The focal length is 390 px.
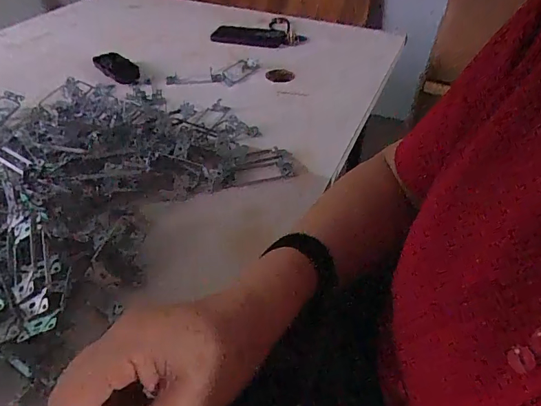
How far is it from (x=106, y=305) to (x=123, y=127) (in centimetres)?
27.5

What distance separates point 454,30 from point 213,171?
0.670 metres

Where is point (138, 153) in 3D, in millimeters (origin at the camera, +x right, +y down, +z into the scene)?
(-176, -66, 525)

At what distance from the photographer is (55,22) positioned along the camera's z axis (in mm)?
979

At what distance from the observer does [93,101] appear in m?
0.653

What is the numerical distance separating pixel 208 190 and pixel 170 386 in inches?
12.74

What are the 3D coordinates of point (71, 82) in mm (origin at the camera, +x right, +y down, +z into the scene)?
(-331, -202, 658)

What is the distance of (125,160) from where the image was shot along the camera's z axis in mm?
512

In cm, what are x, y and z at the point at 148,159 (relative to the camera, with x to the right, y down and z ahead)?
(-16.1, -5.7, 52.1)

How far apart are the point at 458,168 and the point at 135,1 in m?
1.016

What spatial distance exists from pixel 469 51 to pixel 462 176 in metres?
0.665

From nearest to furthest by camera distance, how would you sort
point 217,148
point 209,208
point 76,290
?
1. point 76,290
2. point 209,208
3. point 217,148

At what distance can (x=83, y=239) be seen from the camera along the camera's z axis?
41.2 cm

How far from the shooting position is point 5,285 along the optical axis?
36.0cm

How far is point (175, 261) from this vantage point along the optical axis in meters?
0.439

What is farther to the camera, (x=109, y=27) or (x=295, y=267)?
(x=109, y=27)

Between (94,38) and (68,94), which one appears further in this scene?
(94,38)

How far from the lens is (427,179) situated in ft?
1.238

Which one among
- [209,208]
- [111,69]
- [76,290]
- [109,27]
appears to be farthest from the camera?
[109,27]

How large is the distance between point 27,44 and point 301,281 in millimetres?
822

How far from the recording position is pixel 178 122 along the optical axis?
22.62 inches

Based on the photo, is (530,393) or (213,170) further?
(213,170)

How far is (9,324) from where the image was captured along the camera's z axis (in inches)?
13.15
